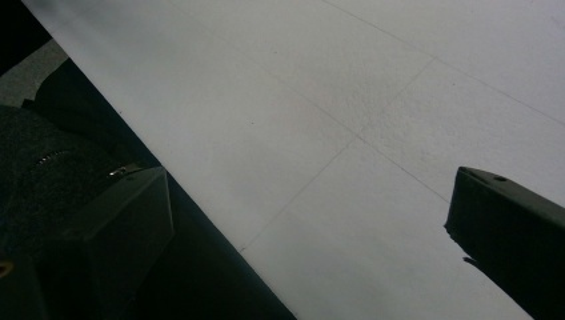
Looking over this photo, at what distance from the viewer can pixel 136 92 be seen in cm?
24.5

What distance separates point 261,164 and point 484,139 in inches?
5.86

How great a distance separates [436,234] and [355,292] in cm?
5.9

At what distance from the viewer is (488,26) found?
0.753 feet

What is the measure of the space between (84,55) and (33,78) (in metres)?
0.08

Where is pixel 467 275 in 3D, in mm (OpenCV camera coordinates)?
(101, 63, 157)

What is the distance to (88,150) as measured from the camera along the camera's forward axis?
216mm

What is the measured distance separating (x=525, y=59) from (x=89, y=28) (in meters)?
0.38

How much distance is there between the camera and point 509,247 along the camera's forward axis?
2.98 inches

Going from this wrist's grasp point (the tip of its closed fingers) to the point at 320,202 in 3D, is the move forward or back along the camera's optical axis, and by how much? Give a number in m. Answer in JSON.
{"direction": "forward", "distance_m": 0.074}

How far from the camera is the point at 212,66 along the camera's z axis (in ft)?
0.81

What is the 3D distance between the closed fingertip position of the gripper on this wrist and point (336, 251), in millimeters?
80

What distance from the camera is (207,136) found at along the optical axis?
0.22 m

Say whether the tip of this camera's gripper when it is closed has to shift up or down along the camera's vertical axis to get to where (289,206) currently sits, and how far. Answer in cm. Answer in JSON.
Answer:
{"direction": "down", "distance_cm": 2.3}

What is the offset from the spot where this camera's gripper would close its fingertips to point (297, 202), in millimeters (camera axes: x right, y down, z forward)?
(1, 21, 75)

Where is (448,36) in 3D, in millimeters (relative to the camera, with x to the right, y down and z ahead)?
(133, -99, 230)

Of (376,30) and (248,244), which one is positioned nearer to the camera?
(248,244)

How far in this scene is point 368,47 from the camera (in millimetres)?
235

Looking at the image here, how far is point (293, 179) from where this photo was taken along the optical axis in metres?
0.20

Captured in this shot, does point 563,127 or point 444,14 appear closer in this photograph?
point 563,127

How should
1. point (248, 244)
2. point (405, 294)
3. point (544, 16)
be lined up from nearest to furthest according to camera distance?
point (405, 294) < point (248, 244) < point (544, 16)

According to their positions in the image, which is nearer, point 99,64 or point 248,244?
point 248,244

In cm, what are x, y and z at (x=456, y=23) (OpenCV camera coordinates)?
(14.3, -11.2, 23.5)

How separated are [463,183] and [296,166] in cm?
11.8

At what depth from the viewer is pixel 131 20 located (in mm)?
286

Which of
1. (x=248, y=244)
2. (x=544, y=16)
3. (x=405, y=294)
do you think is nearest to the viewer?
(x=405, y=294)

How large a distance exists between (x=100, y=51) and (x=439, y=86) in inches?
11.70
